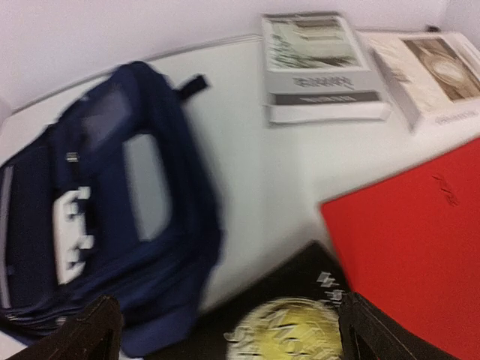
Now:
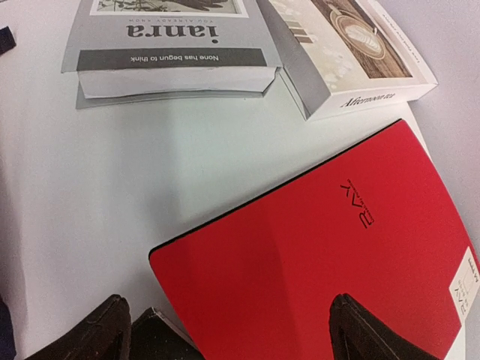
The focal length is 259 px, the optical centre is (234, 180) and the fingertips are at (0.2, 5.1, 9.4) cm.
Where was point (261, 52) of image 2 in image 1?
[377, 93]
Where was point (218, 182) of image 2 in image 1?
[356, 172]
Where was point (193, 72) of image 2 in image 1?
[338, 106]
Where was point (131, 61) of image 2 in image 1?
[301, 100]
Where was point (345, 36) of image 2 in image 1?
[434, 72]
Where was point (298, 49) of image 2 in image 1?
[400, 88]
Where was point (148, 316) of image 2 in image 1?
[310, 244]
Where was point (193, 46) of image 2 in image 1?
[336, 90]
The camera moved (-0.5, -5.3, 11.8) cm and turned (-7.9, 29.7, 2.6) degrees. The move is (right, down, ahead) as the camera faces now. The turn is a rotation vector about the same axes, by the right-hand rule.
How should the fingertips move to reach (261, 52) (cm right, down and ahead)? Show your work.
Same point in image 1: (377, 93)
Lens distortion: too large to triangulate
Depth ≈ 17.8 cm
Right of the camera ≈ 2.0 cm
Down from the camera ≈ -9.6 cm
From the fingertips = (right, down, depth) - fingertips = (2.0, -9.6, 17.8) - (0.2, 5.1, 9.4) = (1.8, -14.7, 8.4) cm
Between the fingers? no
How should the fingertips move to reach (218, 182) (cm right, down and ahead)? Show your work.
Same point in image 1: (356, 172)
Lens distortion: noticeable, but triangulation still works here
With the camera's turn undone = (356, 172) rotated by (7.9, -29.7, -2.6) degrees = (213, 135)
Shift in y = 135 - 182 = -47 px
Pixels from centre = 135 - 180 = -45 px
Depth = (focal length * move down - pixels from centre * move ahead) / shift = (259 * (-5.3) - (-45) * 11.8) / (-47) = (-1372.7 - (-531)) / (-47) = -841.7 / (-47) = 17.9 cm
Right of the camera = (x - centre x) * depth / focal length = (218 - 234) * 17.9 / 259 = -1.1 cm
Down from the camera = (y - centre y) * depth / focal length = (182 - 180) * 17.9 / 259 = 0.1 cm
From the fingertips = (right, down, depth) - fingertips = (-1.1, 0.1, 17.9) - (0.2, 5.1, 9.4) = (-1.3, -5.0, 8.5) cm
Between the fingers? no
